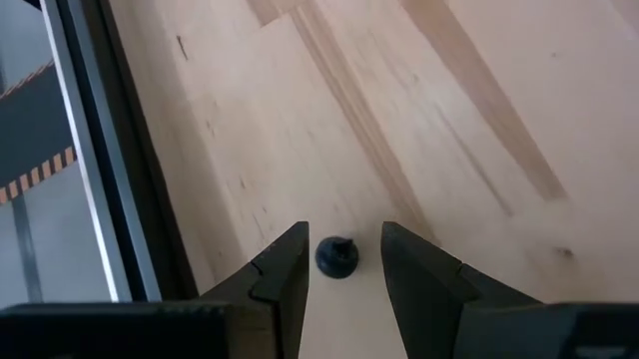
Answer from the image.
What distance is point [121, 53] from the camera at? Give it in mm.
The camera is 164 mm from point [121, 53].
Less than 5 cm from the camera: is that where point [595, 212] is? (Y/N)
N
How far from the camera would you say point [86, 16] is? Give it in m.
It's about 0.153 m away.
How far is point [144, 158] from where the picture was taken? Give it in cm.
Roughly 14.6 cm from the viewpoint.
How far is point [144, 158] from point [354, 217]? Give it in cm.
They're about 10.0 cm apart.
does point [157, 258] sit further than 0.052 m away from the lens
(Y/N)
Y
